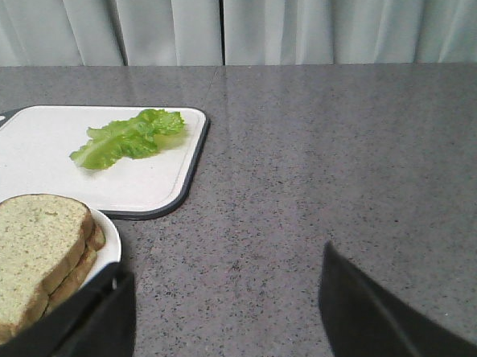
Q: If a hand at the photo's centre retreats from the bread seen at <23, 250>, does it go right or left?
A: Right
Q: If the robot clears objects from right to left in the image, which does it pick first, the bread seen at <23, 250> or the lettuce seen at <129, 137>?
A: The lettuce
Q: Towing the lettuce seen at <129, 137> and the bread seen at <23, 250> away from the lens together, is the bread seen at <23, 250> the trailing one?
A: Yes
